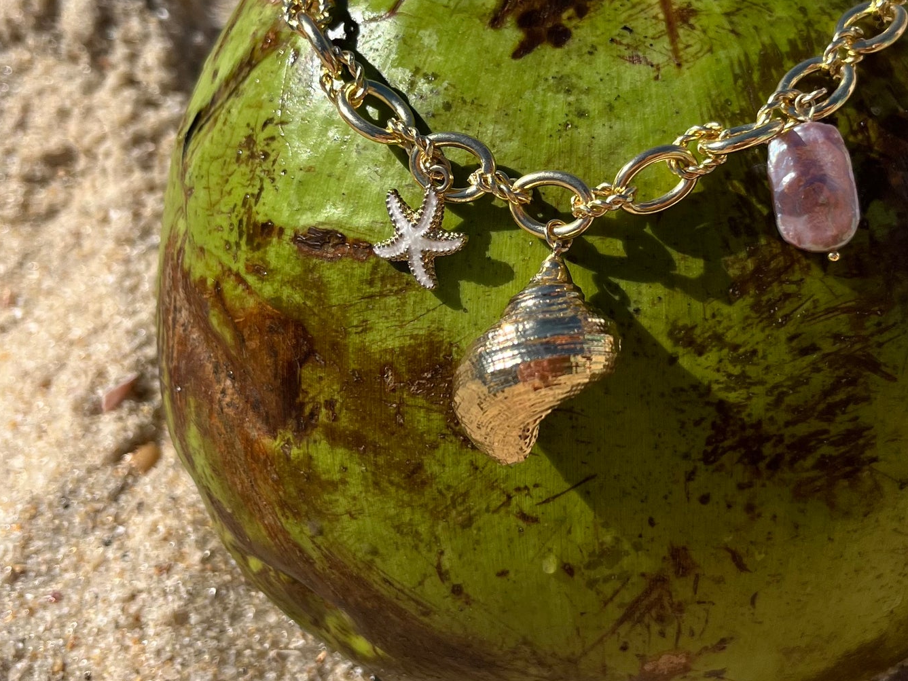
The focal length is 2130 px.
Question: how far between the baroque pearl pendant seen at (813,187) and the green coconut seen at (734,335)
Answer: ~2.9 cm

Question: Set the gripper width for the silver starfish charm seen at (418,236): how wide is it?
Answer: ~1.5 cm

Question: How wide does the baroque pearl pendant seen at (813,187) measure?
Answer: ~1.4 cm

Question: What's the length of the vector from the silver starfish charm seen at (418,236) to the gold seashell charm seen at (532,364)?
Answer: ~3.4 cm

